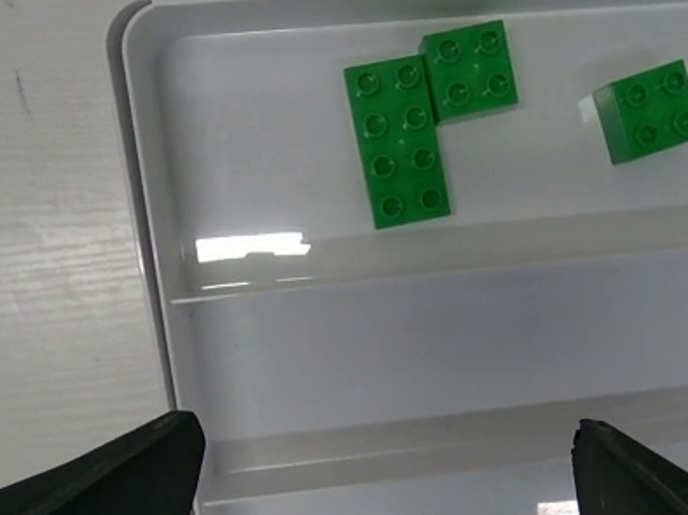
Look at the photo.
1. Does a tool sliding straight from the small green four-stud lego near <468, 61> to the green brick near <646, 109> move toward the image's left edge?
No
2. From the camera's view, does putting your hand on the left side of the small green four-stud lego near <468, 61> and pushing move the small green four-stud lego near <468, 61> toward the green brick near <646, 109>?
Yes
